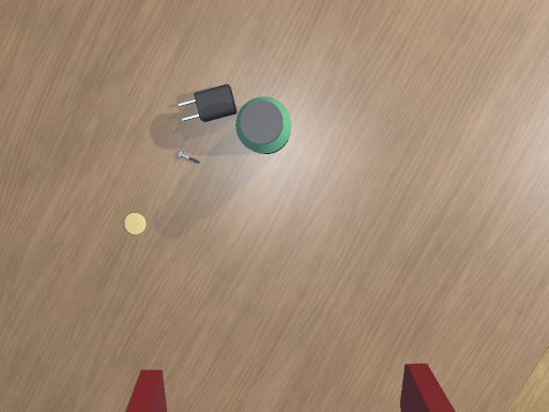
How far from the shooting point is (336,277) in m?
0.489

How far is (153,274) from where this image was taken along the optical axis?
0.492m

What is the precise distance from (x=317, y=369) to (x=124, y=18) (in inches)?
14.10

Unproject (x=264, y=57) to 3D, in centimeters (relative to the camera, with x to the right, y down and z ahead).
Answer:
(-0.9, -12.9, 47.4)

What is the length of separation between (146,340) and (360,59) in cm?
31.8

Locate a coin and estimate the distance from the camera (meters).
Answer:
(135, 223), 0.487 meters

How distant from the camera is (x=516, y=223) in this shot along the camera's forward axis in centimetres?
48.2

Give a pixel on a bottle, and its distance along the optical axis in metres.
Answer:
[263,125], 0.378 metres

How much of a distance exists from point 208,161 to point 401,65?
18.7cm

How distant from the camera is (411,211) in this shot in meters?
0.483

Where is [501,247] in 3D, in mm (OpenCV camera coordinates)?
(200, 37, 484)

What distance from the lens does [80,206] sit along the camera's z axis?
0.488 meters

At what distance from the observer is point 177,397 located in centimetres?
50.2

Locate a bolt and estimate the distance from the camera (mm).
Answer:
[186, 156], 478 mm

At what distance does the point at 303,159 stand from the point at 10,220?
27.5 centimetres

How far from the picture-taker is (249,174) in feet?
1.584

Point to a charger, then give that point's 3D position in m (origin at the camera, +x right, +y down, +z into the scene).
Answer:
[213, 103], at (-0.051, -0.086, 0.454)

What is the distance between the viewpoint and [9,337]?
0.500m
